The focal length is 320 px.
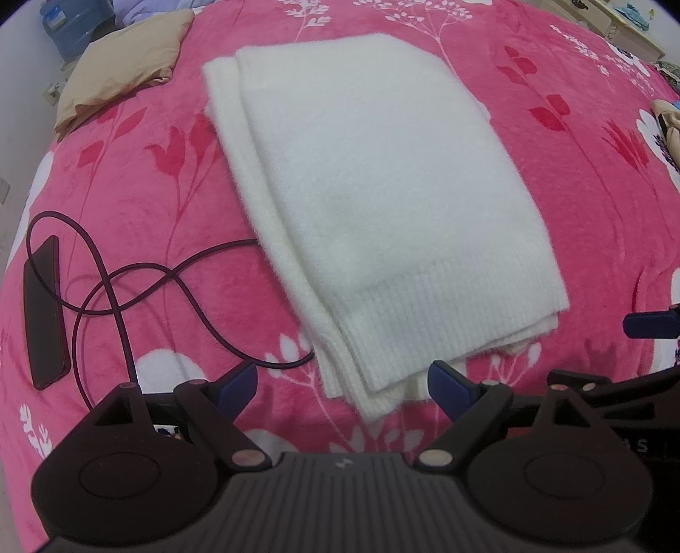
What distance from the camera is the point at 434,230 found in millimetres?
194

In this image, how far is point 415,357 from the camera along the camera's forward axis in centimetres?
18.9

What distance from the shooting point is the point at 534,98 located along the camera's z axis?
0.312 meters

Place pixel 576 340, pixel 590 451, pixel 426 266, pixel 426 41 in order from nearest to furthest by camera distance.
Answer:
pixel 590 451 < pixel 426 266 < pixel 576 340 < pixel 426 41

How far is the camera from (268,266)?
0.247 meters

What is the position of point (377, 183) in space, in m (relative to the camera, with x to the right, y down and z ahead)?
(0.024, -0.072, 0.197)

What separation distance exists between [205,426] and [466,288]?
0.170 meters

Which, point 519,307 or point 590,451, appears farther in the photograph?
point 519,307

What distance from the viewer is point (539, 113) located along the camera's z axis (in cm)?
30.3

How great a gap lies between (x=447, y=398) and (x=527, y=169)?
0.909ft

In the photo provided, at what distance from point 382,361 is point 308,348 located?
0.064 meters

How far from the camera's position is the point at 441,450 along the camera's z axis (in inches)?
2.50

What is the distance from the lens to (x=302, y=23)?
0.363 meters

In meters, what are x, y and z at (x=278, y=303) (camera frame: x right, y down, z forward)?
(-0.047, 0.007, 0.239)

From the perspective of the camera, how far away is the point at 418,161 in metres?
0.203

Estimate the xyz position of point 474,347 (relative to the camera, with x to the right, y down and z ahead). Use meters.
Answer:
(0.086, 0.034, 0.191)

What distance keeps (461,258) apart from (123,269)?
0.283 m

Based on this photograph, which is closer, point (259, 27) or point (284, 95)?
point (284, 95)

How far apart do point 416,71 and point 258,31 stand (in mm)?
314

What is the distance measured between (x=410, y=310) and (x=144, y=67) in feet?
1.582

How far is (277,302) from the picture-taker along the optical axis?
0.239 m

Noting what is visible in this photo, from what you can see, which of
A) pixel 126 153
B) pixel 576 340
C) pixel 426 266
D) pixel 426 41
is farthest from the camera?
pixel 426 41
